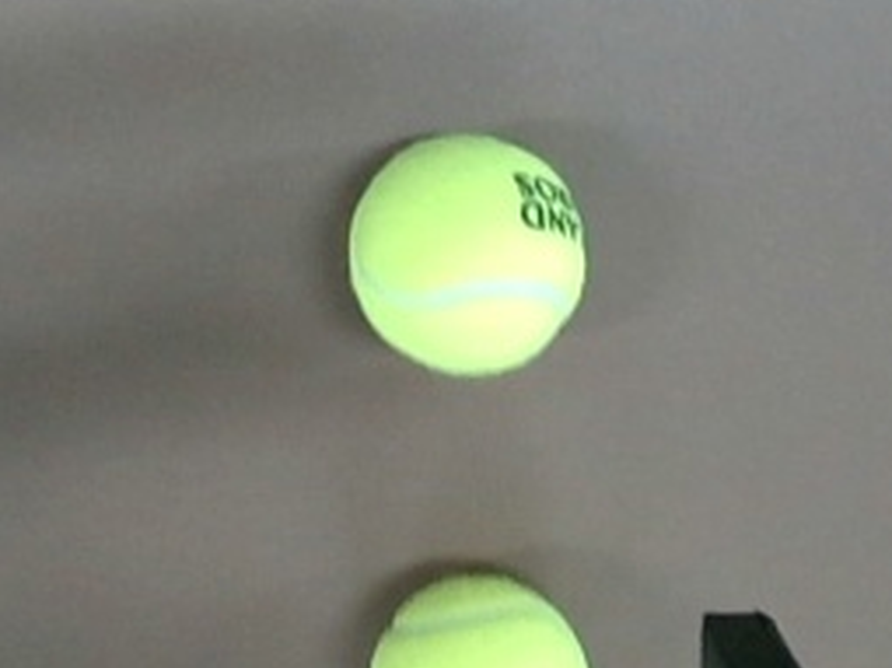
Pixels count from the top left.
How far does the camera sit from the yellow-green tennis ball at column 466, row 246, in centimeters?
About 37.0 centimeters
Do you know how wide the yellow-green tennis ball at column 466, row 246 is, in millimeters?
About 66 millimeters
